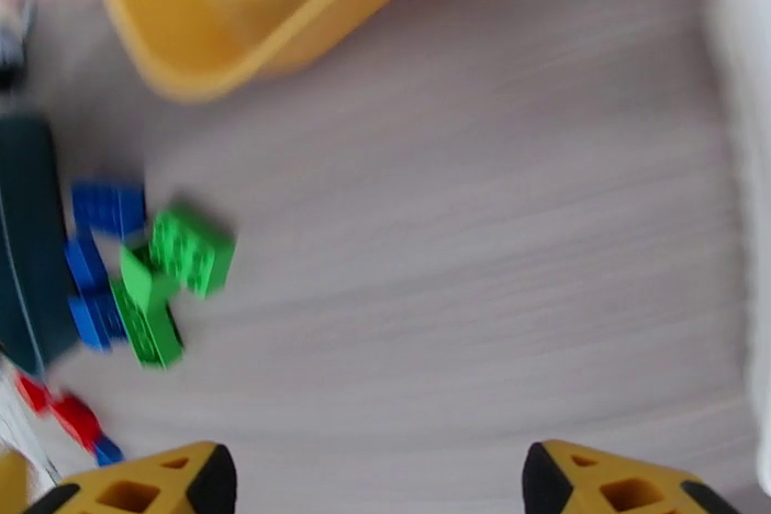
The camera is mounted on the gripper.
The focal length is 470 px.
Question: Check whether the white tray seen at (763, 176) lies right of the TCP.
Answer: Yes.

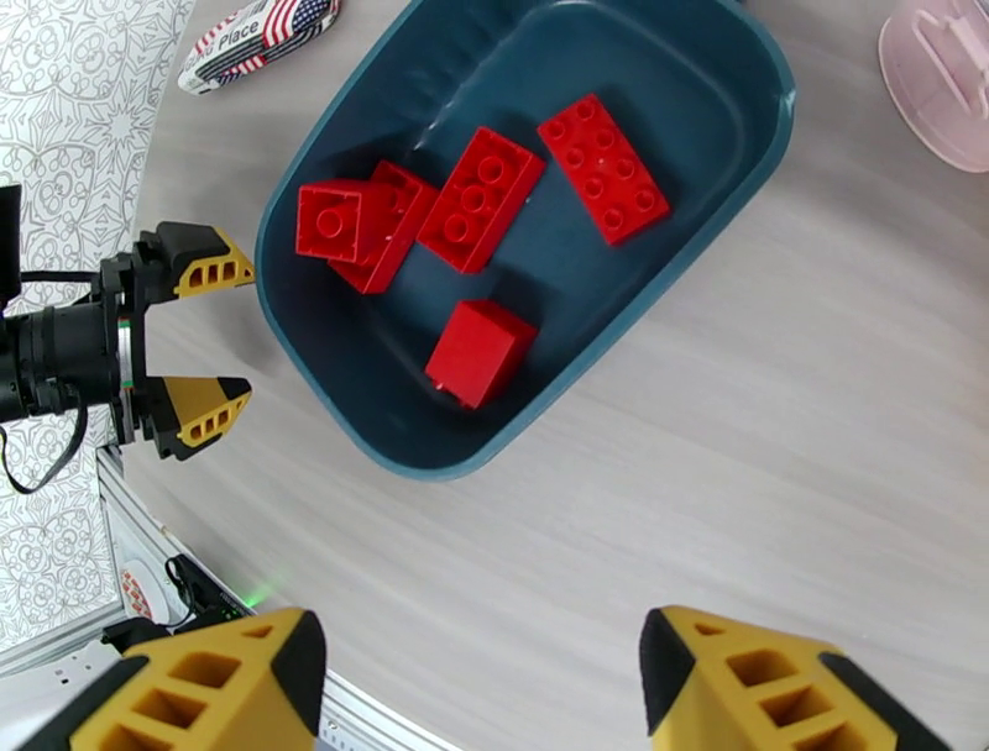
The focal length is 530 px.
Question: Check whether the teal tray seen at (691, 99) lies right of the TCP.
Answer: Yes.

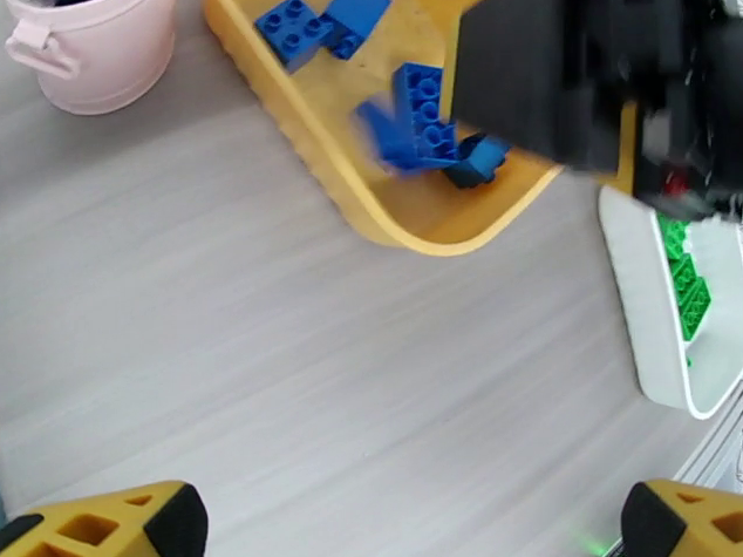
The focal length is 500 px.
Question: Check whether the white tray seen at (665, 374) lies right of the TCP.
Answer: Yes.

